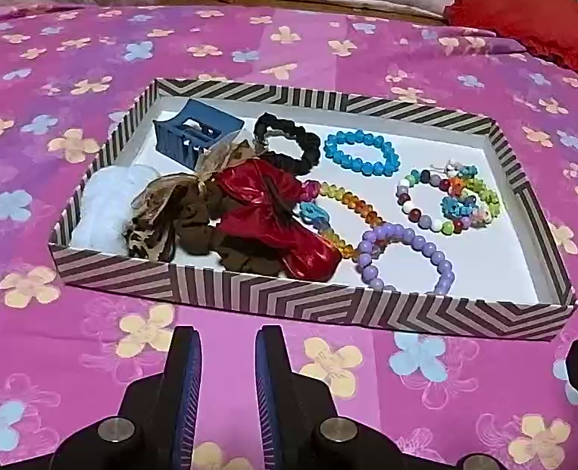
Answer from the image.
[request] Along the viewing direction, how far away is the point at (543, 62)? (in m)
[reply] 0.674 m
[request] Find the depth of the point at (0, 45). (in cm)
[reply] 56.4 cm
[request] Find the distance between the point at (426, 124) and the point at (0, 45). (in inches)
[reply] 24.0 in
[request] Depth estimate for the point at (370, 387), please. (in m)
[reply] 0.249 m
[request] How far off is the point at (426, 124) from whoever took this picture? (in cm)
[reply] 42.3 cm
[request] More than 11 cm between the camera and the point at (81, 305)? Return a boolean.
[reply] True
